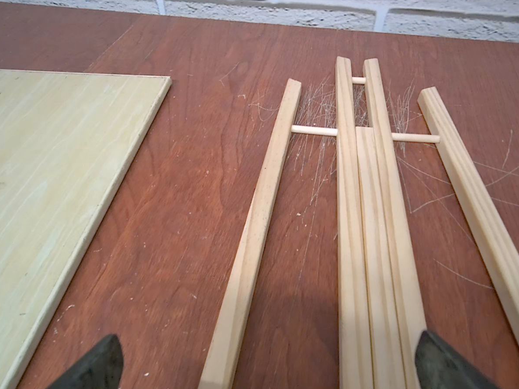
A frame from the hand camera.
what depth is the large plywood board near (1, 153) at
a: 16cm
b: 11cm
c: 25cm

c

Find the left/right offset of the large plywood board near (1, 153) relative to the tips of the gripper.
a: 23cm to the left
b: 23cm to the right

a

